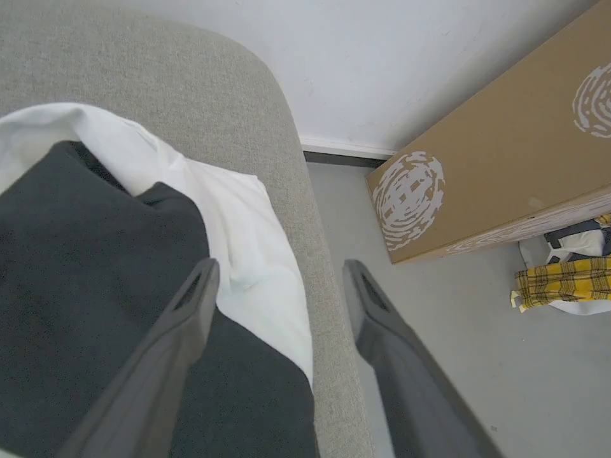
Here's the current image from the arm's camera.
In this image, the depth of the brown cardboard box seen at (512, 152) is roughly 51.4 cm.
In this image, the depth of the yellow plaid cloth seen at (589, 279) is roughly 81.7 cm.
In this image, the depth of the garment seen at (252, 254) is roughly 16.1 cm.
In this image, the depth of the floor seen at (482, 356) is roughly 81.2 cm.
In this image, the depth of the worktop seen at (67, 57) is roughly 20.1 cm.
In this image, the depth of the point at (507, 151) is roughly 52.1 cm.
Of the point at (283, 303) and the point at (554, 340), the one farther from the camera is the point at (554, 340).
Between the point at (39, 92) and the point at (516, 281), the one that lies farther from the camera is the point at (516, 281).
